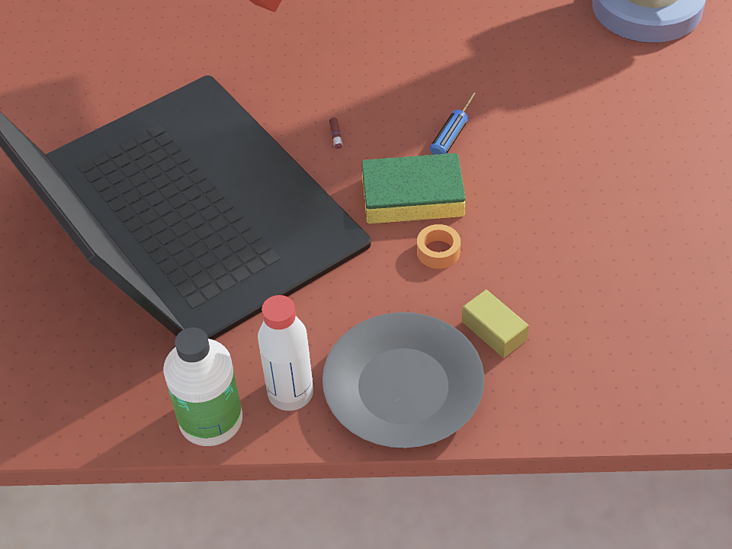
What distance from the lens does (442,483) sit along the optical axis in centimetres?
182.4

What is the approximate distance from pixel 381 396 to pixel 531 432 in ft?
0.497

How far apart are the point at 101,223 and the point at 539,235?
488 millimetres

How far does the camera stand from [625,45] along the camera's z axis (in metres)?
1.514

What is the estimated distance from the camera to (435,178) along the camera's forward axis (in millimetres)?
1339

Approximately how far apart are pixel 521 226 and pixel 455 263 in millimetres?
91

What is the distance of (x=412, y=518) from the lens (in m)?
1.790

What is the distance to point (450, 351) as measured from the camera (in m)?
1.217

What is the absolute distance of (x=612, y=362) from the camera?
1.216 metres

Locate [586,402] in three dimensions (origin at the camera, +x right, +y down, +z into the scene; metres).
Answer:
(0.219, 0.127, 1.188)

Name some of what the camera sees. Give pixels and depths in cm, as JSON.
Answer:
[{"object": "screwdriver", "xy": [450, 131], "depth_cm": 139.7}, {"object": "battery", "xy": [335, 133], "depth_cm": 141.7}]

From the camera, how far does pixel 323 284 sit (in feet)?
4.233

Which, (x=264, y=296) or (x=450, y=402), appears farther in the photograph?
(x=264, y=296)

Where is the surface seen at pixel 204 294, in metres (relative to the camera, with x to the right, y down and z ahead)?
(-0.171, 0.021, 1.269)

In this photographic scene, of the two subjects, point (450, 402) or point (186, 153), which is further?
point (186, 153)

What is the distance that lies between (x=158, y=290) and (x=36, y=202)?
0.212m

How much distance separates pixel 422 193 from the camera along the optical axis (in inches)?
52.19

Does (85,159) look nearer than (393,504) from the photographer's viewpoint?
Yes
